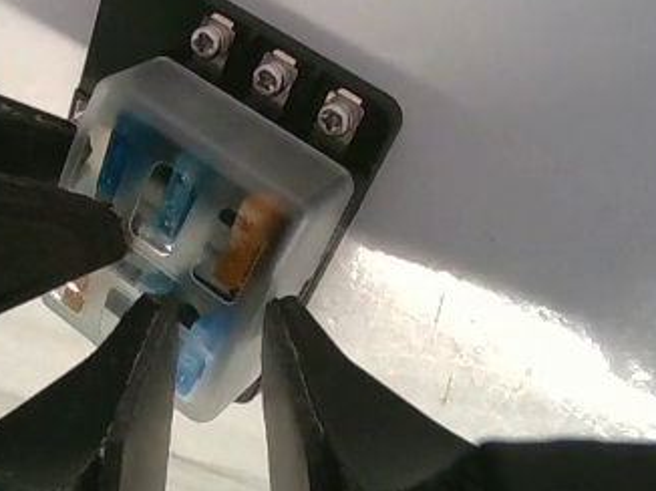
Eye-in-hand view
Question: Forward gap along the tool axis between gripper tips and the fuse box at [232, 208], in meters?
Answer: 0.009

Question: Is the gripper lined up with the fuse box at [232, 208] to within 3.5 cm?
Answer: Yes.

